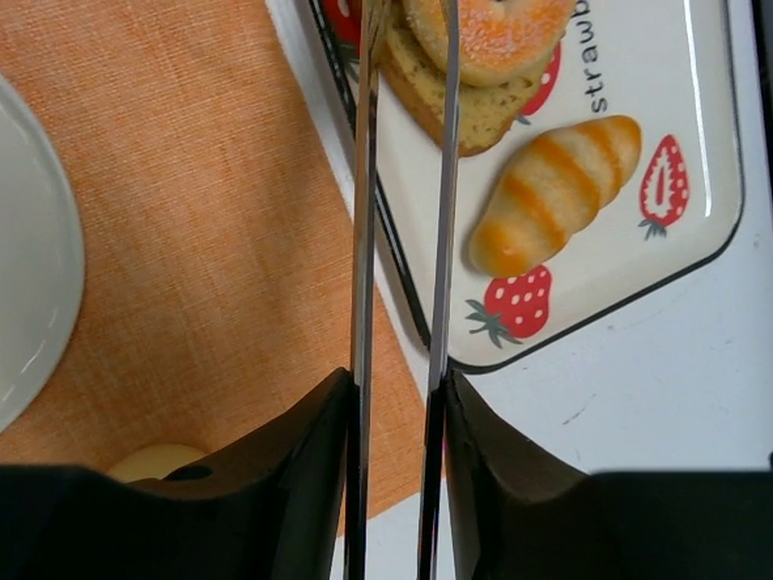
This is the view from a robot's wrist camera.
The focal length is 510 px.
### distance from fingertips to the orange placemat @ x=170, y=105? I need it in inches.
The gap is 6.5 in.

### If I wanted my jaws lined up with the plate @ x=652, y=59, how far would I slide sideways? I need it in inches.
6.1 in right, approximately.

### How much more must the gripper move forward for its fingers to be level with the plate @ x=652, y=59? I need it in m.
About 0.256 m.

